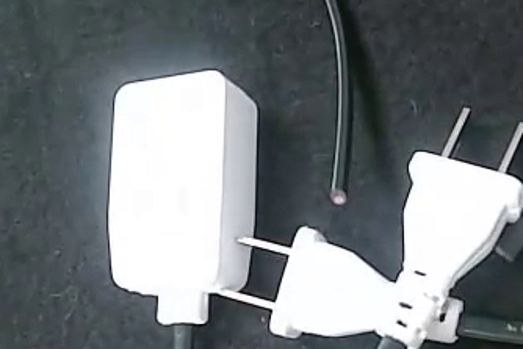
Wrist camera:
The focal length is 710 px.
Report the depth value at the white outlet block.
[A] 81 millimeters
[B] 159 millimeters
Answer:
B
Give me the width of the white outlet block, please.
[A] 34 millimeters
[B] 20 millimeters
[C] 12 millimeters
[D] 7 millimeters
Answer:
A
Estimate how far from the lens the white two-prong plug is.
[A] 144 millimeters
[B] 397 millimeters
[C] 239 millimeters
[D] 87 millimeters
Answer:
A
